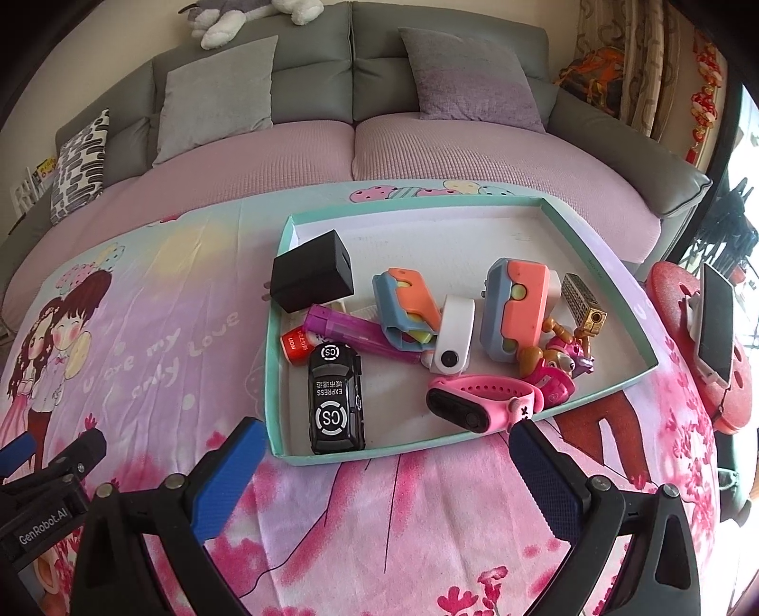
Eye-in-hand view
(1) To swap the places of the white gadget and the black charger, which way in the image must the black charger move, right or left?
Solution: right
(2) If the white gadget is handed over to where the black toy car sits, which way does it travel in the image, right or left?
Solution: left
